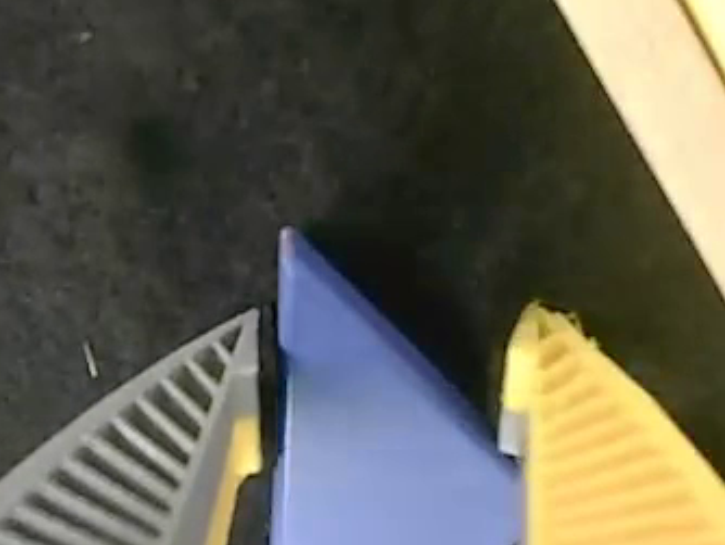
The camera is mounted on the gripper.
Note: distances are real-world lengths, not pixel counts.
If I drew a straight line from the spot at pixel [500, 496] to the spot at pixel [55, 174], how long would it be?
Estimated: 70 millimetres.
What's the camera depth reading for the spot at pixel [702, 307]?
I'd say 119 millimetres.
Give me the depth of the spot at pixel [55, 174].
The spot at pixel [55, 174] sits about 127 millimetres away.
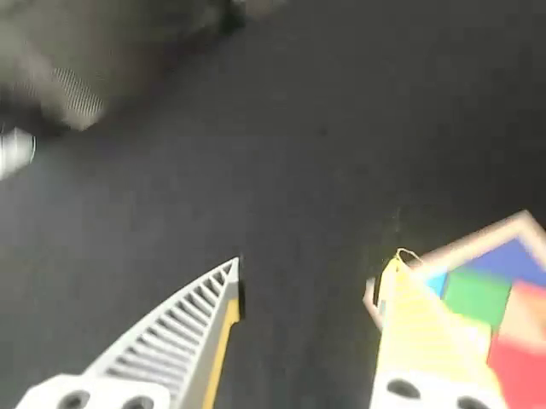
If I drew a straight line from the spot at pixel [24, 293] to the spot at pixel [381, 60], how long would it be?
Estimated: 458 millimetres.
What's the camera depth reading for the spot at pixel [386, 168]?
I'd say 318 millimetres.
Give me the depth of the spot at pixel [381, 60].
The spot at pixel [381, 60] sits about 350 millimetres away.
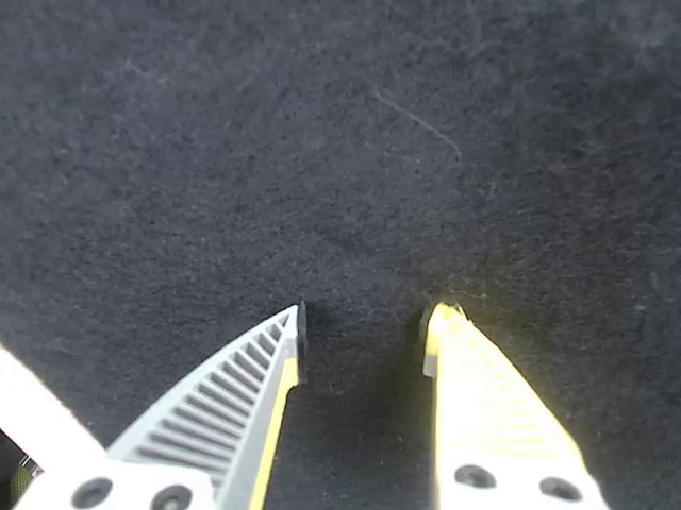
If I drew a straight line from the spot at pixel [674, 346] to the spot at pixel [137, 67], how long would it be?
Estimated: 185 millimetres.
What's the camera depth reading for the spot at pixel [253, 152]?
I'd say 144 millimetres.
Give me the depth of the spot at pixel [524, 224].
The spot at pixel [524, 224] sits about 144 millimetres away.
